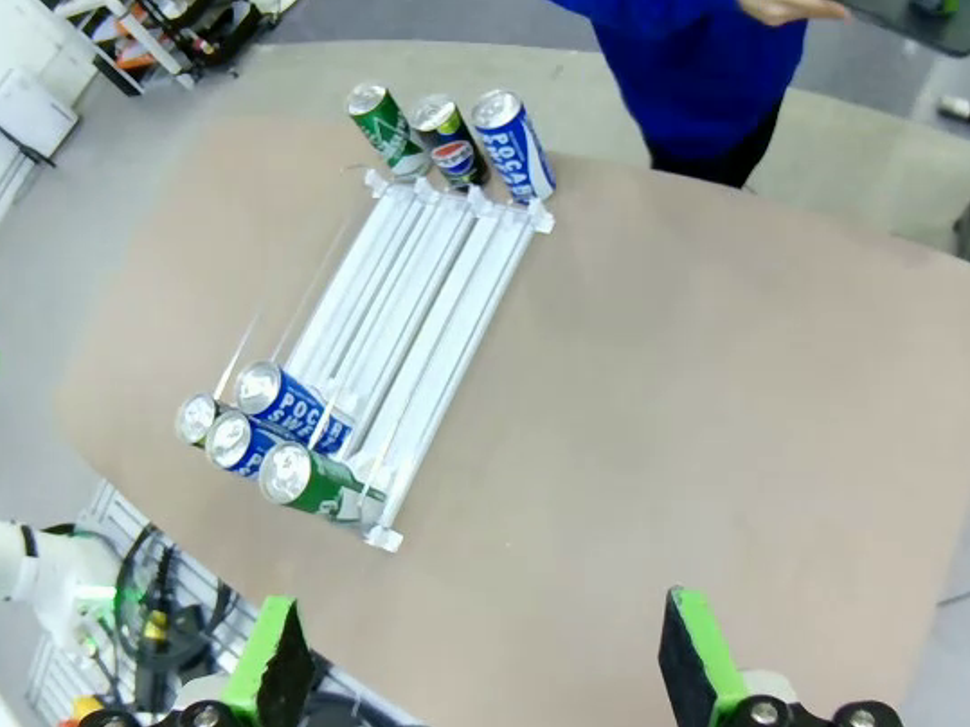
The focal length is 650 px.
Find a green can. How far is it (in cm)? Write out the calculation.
Pixel: (301, 479)
Endpoints: (310, 511), (332, 462)
Apparent size = √((332 - 310)² + (511 - 462)²) = 54 px
True size ≈ 4.5 cm
Depth = focal length × true size / apparent size = 650 × 4.5 / 54 = 54.2 cm
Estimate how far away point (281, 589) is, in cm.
63.8
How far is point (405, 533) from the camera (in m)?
0.612
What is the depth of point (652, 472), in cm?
55.6
